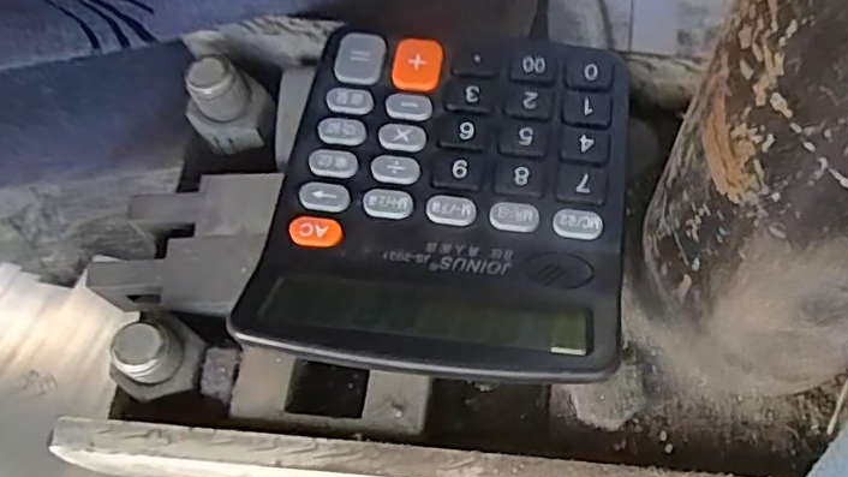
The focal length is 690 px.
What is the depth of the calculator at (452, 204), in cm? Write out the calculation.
Endpoints: (226, 319), (620, 319)
Actual size: about 13.2 cm
Apparent size = 620 - 226 = 394 px
Distance = focal length * actual size / apparent size = 690 * 13.2 / 394 = 23.1 cm
